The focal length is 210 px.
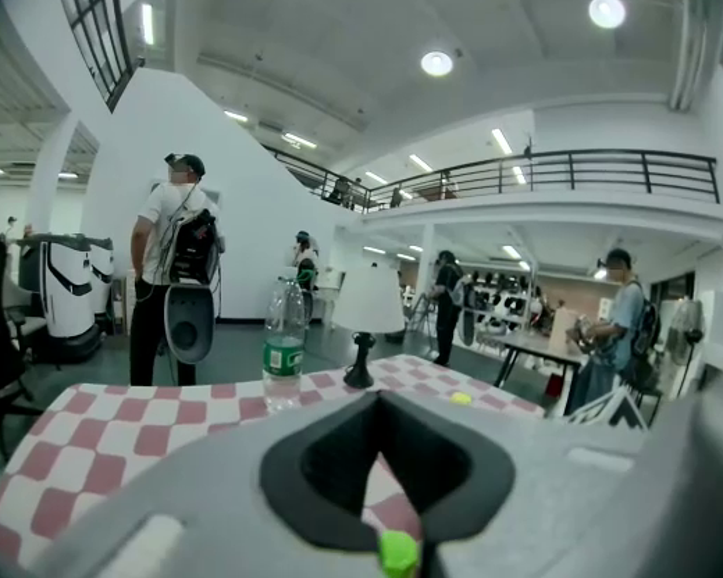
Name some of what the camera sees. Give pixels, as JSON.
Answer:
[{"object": "green cup", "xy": [398, 557]}]

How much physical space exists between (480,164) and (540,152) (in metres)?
1.091

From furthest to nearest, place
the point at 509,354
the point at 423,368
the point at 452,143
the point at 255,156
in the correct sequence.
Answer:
the point at 452,143, the point at 255,156, the point at 509,354, the point at 423,368

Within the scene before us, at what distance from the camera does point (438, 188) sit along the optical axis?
3877 mm

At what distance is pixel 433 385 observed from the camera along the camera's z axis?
63.0 centimetres

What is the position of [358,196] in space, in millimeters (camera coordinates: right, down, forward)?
(-107, -2547, 5491)

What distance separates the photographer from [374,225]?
5.024m

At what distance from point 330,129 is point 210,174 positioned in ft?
14.938

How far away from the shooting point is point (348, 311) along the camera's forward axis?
1.730 ft

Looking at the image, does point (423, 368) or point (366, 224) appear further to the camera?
point (366, 224)

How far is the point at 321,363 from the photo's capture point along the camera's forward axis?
212.2 centimetres

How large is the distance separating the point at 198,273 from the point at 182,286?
5.17 inches

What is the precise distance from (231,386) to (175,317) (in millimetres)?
840

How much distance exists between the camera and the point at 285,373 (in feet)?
1.352

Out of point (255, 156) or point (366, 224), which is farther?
point (366, 224)

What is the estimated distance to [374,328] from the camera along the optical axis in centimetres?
50.5

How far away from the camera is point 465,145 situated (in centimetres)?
444.8

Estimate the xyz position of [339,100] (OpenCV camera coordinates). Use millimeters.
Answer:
(-583, -4709, 4197)
